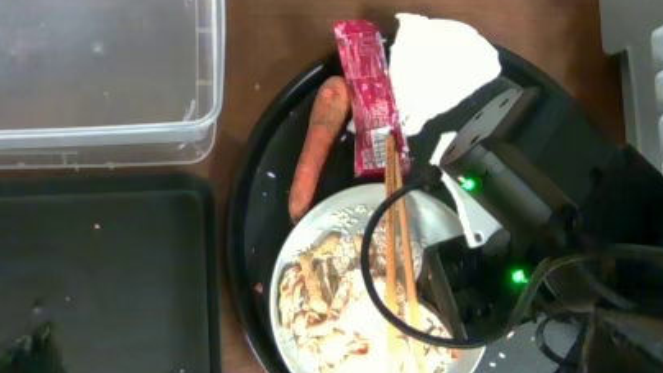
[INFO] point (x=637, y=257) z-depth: 216 millimeters
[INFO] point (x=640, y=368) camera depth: 81 millimeters
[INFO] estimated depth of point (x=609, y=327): 90 millimeters
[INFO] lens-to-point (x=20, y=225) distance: 407 millimeters
